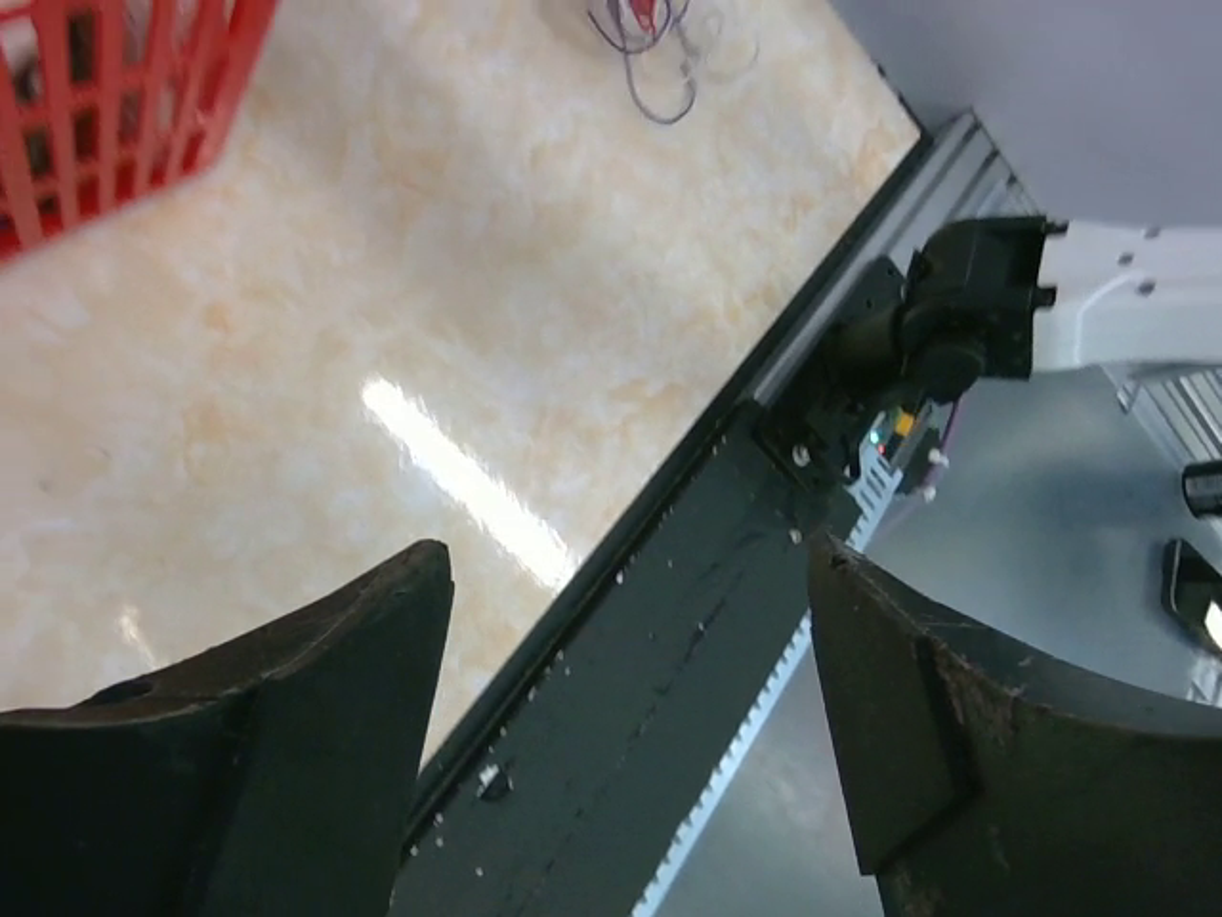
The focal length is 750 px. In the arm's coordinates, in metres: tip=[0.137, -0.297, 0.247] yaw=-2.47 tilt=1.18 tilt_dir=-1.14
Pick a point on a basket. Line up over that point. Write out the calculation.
Basket: pixel (121, 94)
Where the gripper would land: (386, 607)
Gap right in the picture ≈ -0.117 m
Gap up in the picture ≈ 0.149 m
Picture right, in the arm's axes = (cos(yaw), sin(yaw)) = (cos(-2.47), sin(-2.47)) = (-0.783, -0.622)
Picture up, in the arm's axes = (-sin(yaw), cos(yaw)) = (0.622, -0.783)
Move = gap right · picture right + gap up · picture up = -0.117 · (-0.783, -0.622) + 0.149 · (0.622, -0.783) = (0.184, -0.044) m
Target = tip + move = (0.137, -0.297) + (0.184, -0.044) = (0.321, -0.341) m
Distance to move = √(0.184² + (-0.044)²) = 0.189 m
Lined up before the move (within 0.02 m)? 0.189 ≥ 0.02, so no
